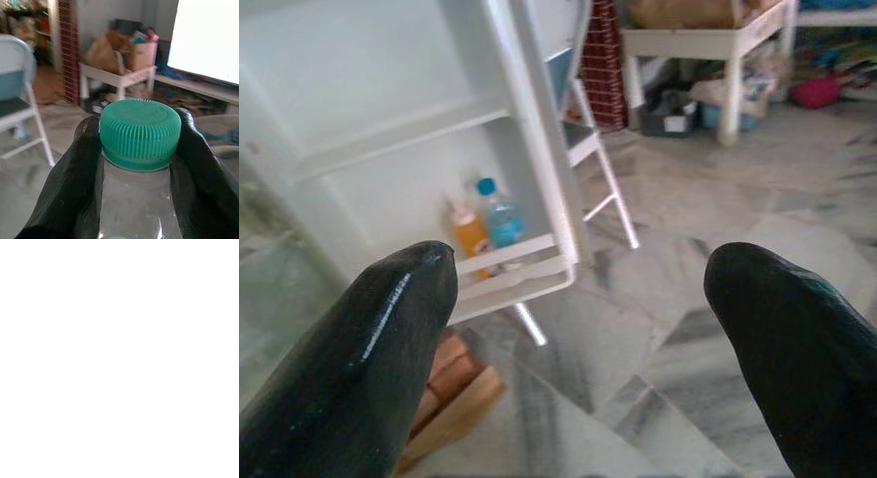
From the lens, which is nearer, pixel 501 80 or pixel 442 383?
pixel 501 80

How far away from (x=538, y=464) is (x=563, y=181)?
550 millimetres

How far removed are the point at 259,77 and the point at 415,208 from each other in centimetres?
24.9

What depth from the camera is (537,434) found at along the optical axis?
0.83m

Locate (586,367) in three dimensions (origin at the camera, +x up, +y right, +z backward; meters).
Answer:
(-0.289, 0.056, -0.915)

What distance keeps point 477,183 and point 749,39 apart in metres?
1.14

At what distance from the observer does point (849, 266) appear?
956 millimetres

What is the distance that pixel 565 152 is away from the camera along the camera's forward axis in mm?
649

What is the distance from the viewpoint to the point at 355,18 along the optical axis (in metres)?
0.48

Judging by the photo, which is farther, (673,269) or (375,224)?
(673,269)

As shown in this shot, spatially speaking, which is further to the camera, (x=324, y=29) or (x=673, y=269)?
(x=673, y=269)

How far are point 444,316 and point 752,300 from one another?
0.224 ft

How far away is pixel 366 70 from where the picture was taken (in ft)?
1.69

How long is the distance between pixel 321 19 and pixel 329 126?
13.1 cm

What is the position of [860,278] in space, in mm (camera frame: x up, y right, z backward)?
(-89, 681, -924)

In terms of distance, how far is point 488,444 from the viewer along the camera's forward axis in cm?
84.1

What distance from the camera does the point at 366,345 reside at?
0.06 meters

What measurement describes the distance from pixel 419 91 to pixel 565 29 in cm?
41.2

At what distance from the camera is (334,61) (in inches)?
19.79

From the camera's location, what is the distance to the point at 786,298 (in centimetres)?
7.2

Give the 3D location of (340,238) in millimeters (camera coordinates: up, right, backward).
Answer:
(1, -330, -607)

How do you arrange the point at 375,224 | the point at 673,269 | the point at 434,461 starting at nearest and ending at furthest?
the point at 375,224 → the point at 434,461 → the point at 673,269

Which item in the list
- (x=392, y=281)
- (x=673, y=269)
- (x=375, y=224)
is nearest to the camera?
(x=392, y=281)
